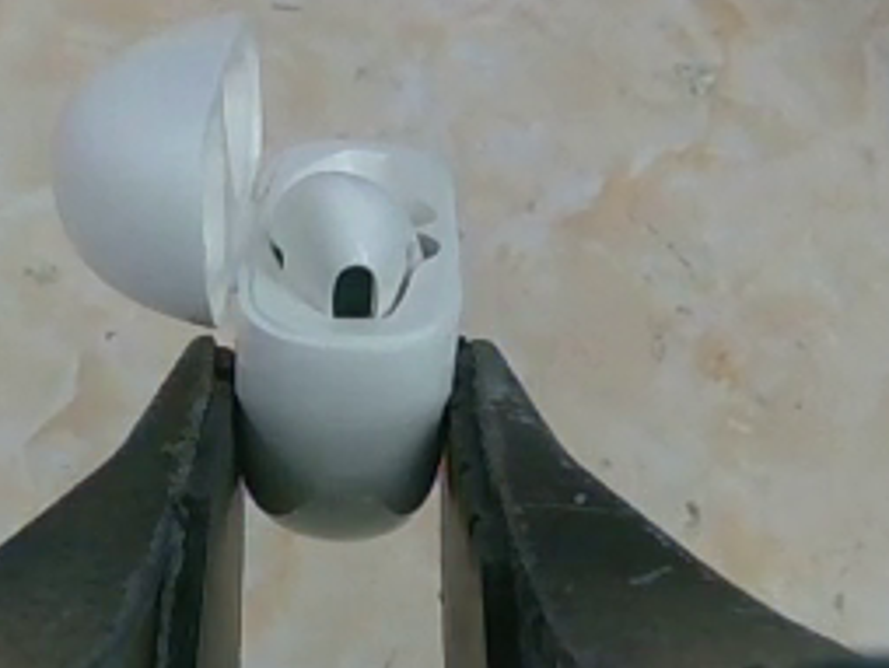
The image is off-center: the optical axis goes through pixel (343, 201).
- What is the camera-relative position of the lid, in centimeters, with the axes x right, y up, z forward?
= -1.6, 0.5, 11.9
